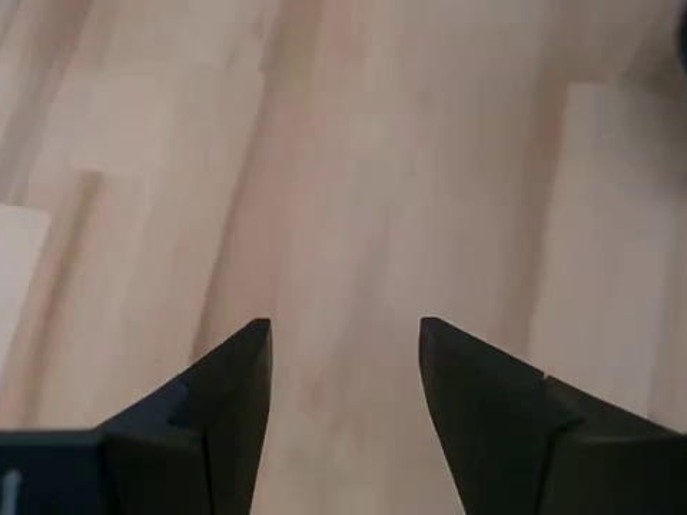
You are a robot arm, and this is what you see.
What's the range from the camera to the spot at column 221, row 123? Measure in cm.
22.3 cm
What's the range from the camera to the spot at column 162, row 482? Measure in cm.
4.5 cm
What's the range from the camera to the spot at column 93, row 70? Measure in cm.
23.7 cm
What's the range from the camera to the spot at column 676, row 190? Measure in cm.
19.9 cm
What's the range from the camera to the spot at column 262, row 196? Measure in cm.
21.3 cm
What's the range from the camera to the spot at column 639, row 296? Measure in cm.
19.2 cm
For this image, determine the depth of the spot at column 246, row 180. Measure in cm.
21.6 cm
